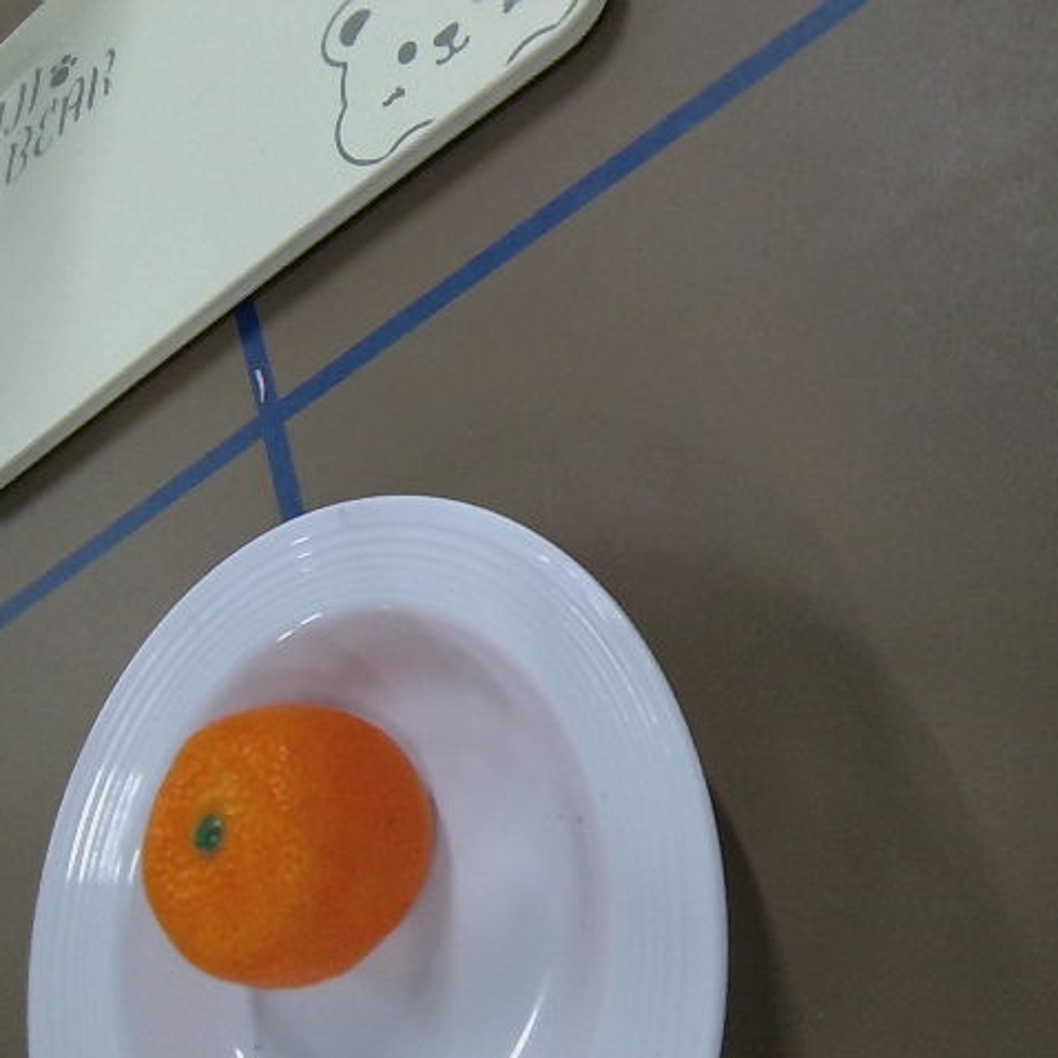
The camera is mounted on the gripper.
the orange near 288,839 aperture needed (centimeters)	7.0
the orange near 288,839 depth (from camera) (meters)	0.243
